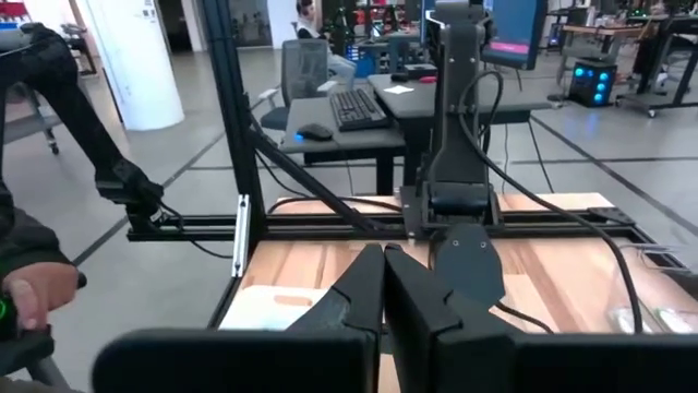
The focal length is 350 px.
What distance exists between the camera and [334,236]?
72.0 centimetres

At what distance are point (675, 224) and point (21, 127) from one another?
17.666ft

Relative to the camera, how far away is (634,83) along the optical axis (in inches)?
177.88

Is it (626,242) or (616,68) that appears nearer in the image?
(626,242)

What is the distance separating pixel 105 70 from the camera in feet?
12.018

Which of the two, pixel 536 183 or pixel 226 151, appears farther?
pixel 226 151

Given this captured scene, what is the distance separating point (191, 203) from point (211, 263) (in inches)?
29.30

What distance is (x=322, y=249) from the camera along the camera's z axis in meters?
0.693

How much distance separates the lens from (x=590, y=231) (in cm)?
68.2

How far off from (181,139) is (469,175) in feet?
13.097

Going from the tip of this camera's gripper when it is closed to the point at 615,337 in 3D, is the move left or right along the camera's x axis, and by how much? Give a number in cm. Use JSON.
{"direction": "right", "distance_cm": 1.6}

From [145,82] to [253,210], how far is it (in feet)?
12.957

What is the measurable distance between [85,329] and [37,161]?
9.297ft

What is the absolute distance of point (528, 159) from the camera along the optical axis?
319.4cm

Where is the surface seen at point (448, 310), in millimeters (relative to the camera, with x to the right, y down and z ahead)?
(18, 21, 65)

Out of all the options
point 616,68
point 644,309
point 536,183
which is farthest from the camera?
point 616,68

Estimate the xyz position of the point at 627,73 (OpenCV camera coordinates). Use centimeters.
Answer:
(369.1, -165.4, 462.9)

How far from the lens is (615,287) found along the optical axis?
52.9cm

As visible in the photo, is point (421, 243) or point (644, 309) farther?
point (421, 243)

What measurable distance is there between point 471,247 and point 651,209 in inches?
113.35

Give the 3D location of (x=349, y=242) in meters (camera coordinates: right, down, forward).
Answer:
(0.002, 0.088, 0.711)

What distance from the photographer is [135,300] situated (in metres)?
1.745

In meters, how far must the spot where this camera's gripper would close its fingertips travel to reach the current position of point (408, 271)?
0.026

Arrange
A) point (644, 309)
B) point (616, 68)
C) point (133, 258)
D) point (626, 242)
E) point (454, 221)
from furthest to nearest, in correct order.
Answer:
1. point (616, 68)
2. point (133, 258)
3. point (626, 242)
4. point (644, 309)
5. point (454, 221)

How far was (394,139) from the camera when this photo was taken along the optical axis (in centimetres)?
106.5

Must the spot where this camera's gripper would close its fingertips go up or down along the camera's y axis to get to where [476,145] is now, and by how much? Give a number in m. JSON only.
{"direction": "up", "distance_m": 0.077}

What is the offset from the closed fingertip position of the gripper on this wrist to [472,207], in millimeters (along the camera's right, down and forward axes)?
(125, -9, 276)
